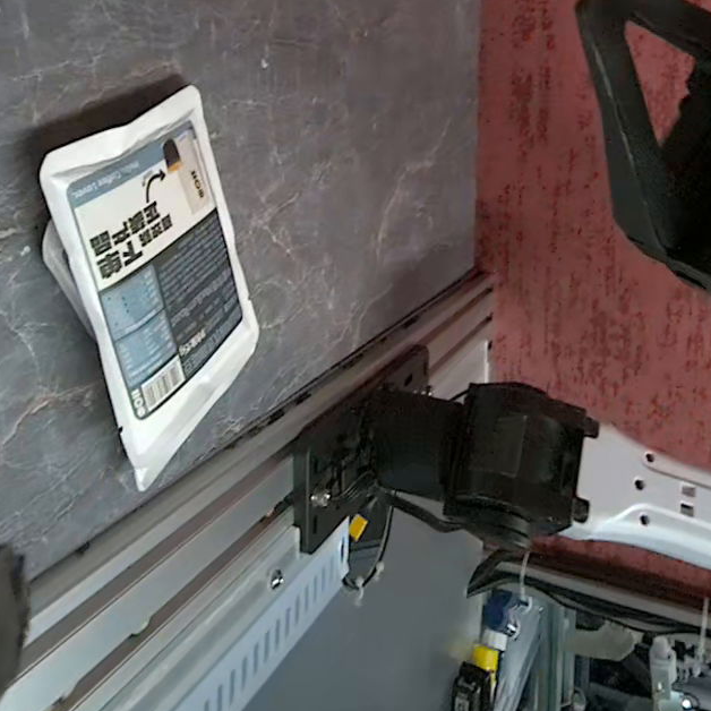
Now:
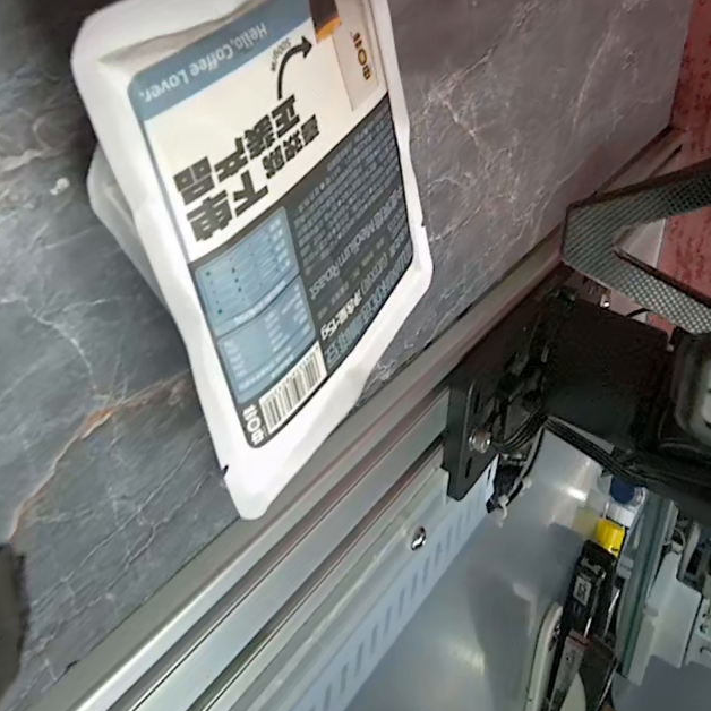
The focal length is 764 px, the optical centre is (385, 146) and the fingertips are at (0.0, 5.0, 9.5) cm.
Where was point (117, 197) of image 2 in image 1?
[59, 251]
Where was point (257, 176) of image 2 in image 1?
[136, 244]
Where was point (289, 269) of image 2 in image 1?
[157, 304]
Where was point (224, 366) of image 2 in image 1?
[119, 359]
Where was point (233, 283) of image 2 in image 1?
[123, 307]
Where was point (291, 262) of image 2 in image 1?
[158, 299]
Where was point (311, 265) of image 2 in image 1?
[171, 304]
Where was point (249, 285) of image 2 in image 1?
[133, 310]
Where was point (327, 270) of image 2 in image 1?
[181, 310]
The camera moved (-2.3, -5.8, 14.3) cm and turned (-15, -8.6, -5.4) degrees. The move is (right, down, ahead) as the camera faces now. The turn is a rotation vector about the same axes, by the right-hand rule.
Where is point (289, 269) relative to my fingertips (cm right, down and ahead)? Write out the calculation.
Same point in image 1: (157, 304)
Lens distortion: small
Corrected for the turn = (157, 304) rotated by (15, 8.6, 5.4) degrees = (277, 84)
Disparity in y = 84 - 269 = -185 px
Pixels from centre = 84 - 146 = -62 px
Depth = (focal length * move down - pixels from centre * move ahead) / disparity = (764 * (-5.8) - (-62) * 14.3) / (-185) = (-4431.2 - (-886.6)) / (-185) = -3544.6 / (-185) = 19.2 cm
Right of the camera ≈ -2.4 cm
Down from the camera ≈ 2.9 cm
From the fingertips = (right, down, depth) - fingertips = (-2.4, 2.9, 19.2) - (0.0, 5.0, 9.5) = (-2.4, -2.1, 9.7) cm
Is that point where the fingertips would close? no
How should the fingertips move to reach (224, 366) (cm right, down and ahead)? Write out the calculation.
Same point in image 1: (119, 359)
Lens distortion: small
Corrected for the turn = (119, 359) rotated by (15, 8.6, 5.4) degrees = (241, 131)
Disparity in y = 131 - 366 = -235 px
Pixels from centre = 131 - 146 = -15 px
Depth = (focal length * move down - pixels from centre * move ahead) / disparity = (764 * (-5.8) - (-15) * 14.3) / (-235) = (-4431.2 - (-214.5)) / (-235) = -4216.7 / (-235) = 17.9 cm
Right of the camera ≈ -3.8 cm
Down from the camera ≈ 4.8 cm
From the fingertips = (right, down, depth) - fingertips = (-3.8, 4.8, 17.9) - (0.0, 5.0, 9.5) = (-3.8, -0.2, 8.4) cm
Is that point where the fingertips would close? no
